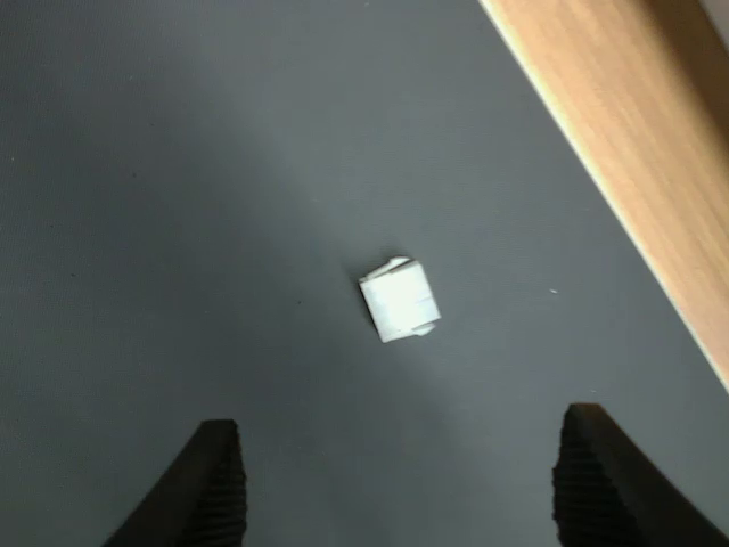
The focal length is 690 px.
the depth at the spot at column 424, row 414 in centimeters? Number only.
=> 27.5
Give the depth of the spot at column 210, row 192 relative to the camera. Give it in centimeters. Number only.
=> 25.7
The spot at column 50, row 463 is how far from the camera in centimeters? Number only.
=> 27.0
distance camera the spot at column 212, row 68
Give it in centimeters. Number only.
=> 25.1
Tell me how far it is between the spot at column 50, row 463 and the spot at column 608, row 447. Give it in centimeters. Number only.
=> 21.7
